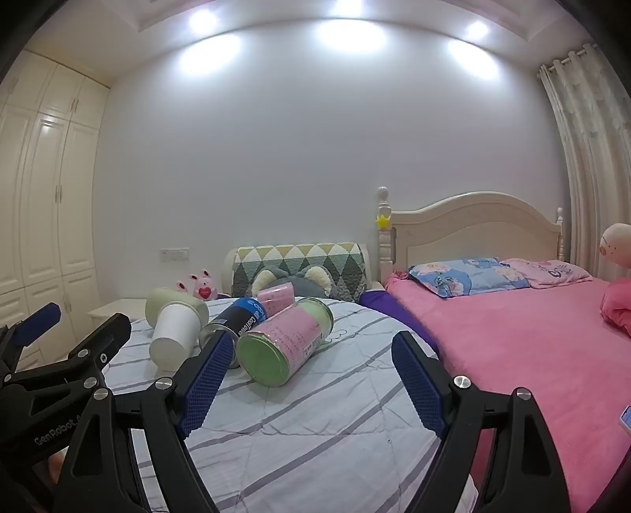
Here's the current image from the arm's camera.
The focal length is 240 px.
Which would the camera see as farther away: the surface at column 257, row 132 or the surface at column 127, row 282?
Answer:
Ranking the surface at column 257, row 132 and the surface at column 127, row 282 by depth, the farther comes out as the surface at column 127, row 282.
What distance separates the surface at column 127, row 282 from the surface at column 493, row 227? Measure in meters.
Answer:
The estimated distance from the surface at column 493, row 227 to the surface at column 127, row 282 is 2.59m.
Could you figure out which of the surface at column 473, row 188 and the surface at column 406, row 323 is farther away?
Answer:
Given the surface at column 473, row 188 and the surface at column 406, row 323, the farther one from the lens is the surface at column 473, row 188.
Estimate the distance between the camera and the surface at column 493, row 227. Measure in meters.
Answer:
In camera coordinates, the surface at column 493, row 227 has a depth of 1.23m.
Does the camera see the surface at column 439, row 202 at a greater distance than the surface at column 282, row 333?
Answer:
Yes
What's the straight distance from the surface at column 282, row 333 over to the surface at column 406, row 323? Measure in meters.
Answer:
The actual distance between the surface at column 282, row 333 and the surface at column 406, row 323 is close to 0.61m.
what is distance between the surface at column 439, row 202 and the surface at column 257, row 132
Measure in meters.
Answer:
The straight-line distance between the surface at column 439, row 202 and the surface at column 257, row 132 is 1.12m.
